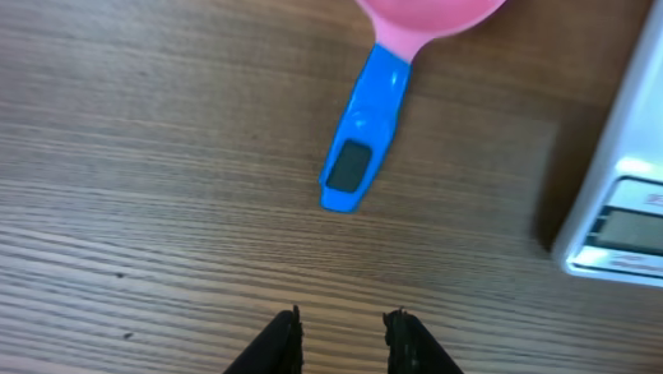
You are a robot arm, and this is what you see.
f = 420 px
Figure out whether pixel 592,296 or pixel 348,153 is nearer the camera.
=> pixel 348,153
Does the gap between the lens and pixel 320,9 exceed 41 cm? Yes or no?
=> no
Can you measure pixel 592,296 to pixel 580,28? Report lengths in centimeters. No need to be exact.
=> 16
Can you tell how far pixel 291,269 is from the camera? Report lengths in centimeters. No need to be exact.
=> 22
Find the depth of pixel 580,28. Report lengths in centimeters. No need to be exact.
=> 19
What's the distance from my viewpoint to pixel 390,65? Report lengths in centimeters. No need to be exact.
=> 16
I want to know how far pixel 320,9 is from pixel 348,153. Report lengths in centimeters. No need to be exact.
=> 6
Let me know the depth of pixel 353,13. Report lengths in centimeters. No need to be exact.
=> 18
